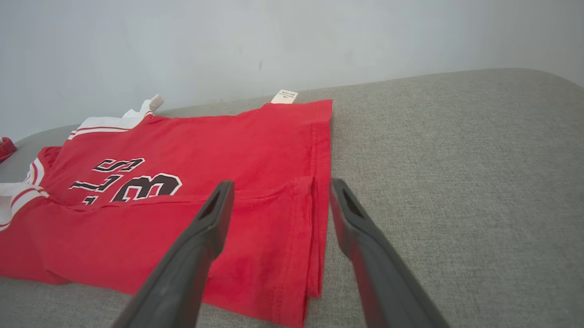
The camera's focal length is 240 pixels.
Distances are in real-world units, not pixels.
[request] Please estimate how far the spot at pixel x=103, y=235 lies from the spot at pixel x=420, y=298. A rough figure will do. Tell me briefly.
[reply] About 22 cm.
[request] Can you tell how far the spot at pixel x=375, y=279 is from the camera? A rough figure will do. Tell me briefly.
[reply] Estimated at 7 cm.
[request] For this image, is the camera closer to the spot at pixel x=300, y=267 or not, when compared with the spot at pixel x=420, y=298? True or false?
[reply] False
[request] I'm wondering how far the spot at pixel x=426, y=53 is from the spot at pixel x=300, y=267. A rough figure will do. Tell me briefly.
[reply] About 45 cm, straight-line.
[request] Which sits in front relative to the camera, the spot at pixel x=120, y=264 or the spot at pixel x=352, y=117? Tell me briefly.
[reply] Should be the spot at pixel x=120, y=264.
